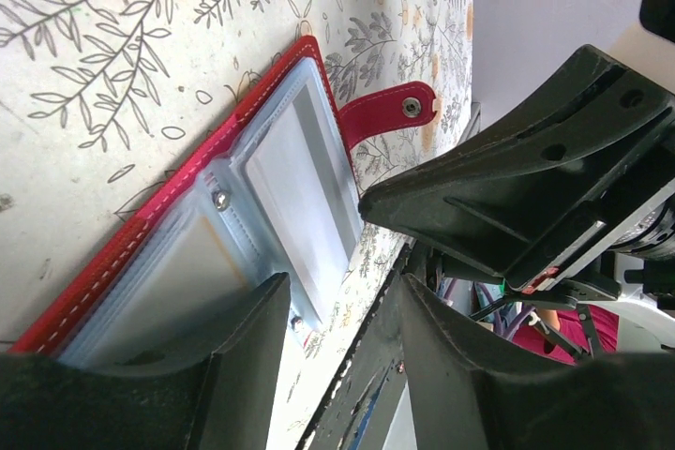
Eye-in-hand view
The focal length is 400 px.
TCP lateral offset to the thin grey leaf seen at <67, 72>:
2 inches to the left
